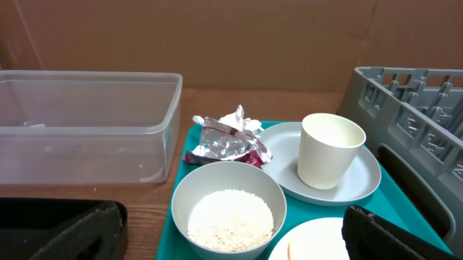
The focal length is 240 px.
From the camera's view, the hand is located, with respect to the grey bowl near (222, 175), on the right.
The horizontal direction the red-and-silver foil wrapper must move in the image to reach the grey plate near (359, 183) is right.
